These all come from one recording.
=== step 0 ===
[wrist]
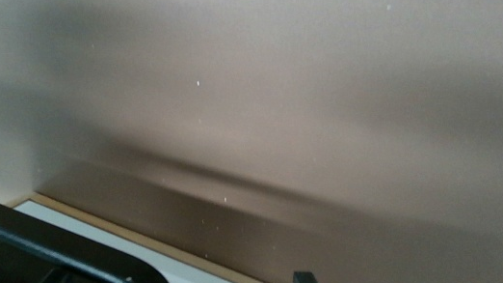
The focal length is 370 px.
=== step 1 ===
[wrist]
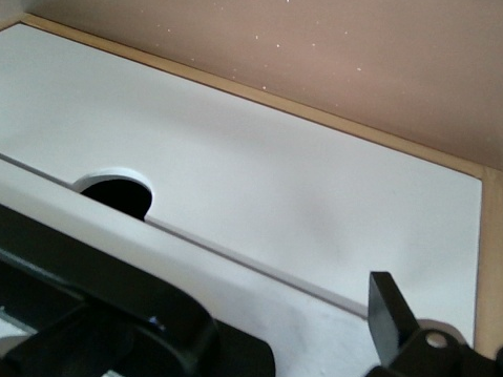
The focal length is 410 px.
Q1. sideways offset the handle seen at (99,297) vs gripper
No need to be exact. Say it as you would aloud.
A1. left: forty-five millimetres

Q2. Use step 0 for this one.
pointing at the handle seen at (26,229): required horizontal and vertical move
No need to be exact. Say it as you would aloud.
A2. left: sixty-seven millimetres, then up: twenty-four millimetres

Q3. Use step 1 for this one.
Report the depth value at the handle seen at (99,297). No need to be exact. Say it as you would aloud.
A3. one hundred twenty-three millimetres

